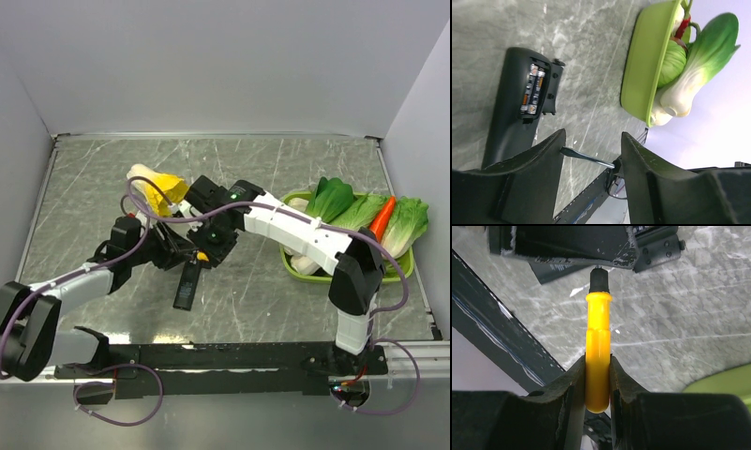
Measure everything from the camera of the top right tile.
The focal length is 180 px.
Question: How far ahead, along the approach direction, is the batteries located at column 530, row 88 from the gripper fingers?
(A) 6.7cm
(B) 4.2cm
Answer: B

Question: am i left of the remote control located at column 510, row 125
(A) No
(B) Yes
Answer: A

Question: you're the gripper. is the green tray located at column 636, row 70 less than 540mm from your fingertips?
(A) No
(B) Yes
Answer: B

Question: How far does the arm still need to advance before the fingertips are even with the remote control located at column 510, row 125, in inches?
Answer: 0.5in.

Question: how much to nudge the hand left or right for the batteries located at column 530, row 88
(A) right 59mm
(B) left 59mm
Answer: B

